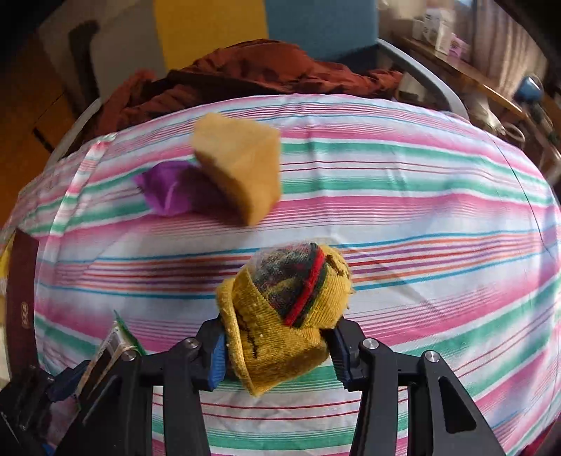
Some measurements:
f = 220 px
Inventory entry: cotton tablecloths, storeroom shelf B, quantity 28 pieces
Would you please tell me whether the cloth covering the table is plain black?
No, the cloth is not plain black.
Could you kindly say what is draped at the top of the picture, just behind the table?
A reddish-brown piece of fabric
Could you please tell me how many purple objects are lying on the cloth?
There is one purple object on the cloth.
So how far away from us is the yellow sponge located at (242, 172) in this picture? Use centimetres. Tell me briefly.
About 10.6 cm from the camera.
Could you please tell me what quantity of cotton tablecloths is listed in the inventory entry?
The listed quantity is 28 pieces.
